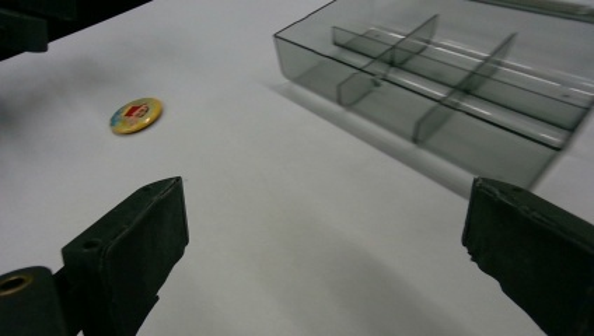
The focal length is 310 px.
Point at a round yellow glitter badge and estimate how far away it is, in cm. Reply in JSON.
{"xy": [139, 114], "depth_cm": 24.6}
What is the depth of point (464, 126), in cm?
19.4
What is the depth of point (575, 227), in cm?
6.3
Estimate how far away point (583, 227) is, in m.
0.063
